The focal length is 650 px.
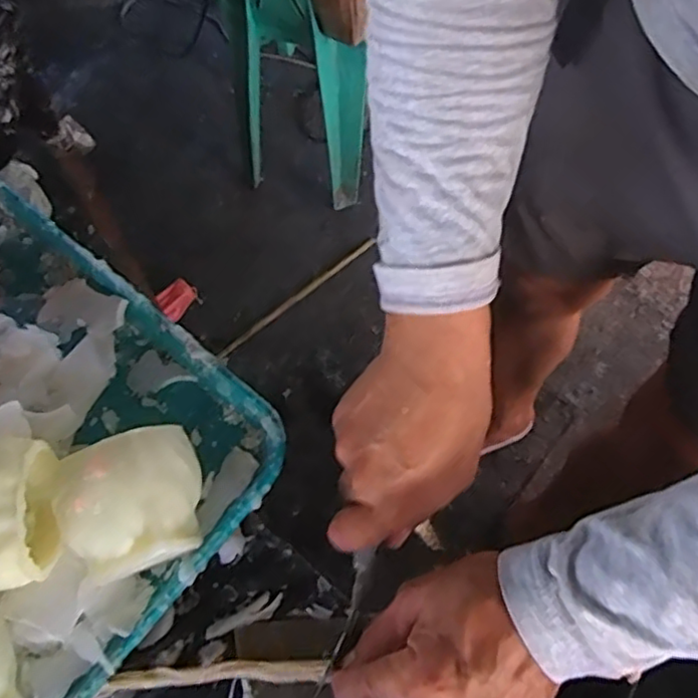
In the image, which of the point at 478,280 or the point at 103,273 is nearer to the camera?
the point at 478,280

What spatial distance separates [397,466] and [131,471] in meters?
0.151

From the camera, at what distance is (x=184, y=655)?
1.274ft

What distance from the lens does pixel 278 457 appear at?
410 mm

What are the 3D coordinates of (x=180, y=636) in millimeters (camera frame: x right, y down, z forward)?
(-101, 171, 392)

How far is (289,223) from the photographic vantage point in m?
1.317

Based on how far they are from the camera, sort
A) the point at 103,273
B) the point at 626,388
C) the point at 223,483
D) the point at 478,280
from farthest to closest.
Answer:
the point at 626,388, the point at 103,273, the point at 223,483, the point at 478,280

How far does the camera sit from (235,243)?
1.292 m

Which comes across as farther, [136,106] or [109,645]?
[136,106]

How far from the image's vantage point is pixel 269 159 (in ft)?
4.500

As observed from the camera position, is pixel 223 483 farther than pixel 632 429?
No

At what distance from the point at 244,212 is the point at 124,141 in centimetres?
30.8

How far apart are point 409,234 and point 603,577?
192 millimetres

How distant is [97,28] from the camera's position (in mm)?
1513

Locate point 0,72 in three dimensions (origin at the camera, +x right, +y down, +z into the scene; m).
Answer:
(-0.306, -0.242, 0.551)

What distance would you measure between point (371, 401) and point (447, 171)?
136 mm

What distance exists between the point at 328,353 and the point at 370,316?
108 mm

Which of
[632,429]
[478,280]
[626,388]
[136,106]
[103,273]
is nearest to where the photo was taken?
[478,280]

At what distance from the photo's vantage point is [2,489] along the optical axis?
1.132ft

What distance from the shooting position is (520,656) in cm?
32.3

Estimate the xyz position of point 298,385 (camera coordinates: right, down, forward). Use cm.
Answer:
(-9.3, 6.6, 120.6)

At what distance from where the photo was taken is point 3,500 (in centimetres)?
34.4

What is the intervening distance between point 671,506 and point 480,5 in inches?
9.92
